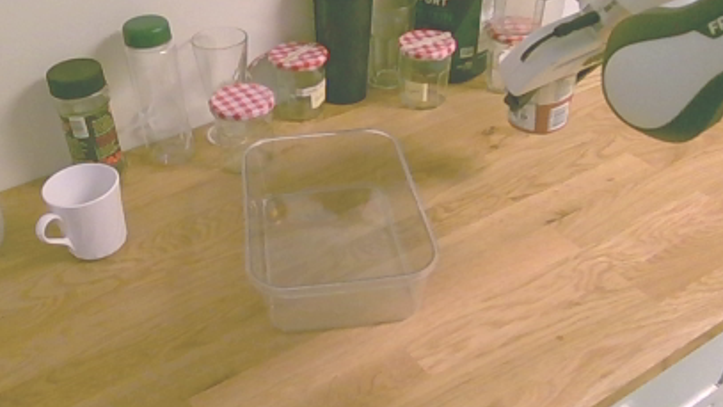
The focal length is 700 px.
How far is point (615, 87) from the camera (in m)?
0.51
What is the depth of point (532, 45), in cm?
61.0
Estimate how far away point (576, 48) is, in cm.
62.3
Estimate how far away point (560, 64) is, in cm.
65.5
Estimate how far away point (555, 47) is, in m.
0.62
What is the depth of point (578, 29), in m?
0.61
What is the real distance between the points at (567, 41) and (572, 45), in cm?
0.6
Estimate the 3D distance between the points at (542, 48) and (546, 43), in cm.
0.8
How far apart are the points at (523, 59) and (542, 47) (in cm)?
2.0
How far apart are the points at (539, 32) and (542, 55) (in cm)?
2.1
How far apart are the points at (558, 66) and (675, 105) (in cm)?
19.1
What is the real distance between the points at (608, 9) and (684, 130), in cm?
15.8
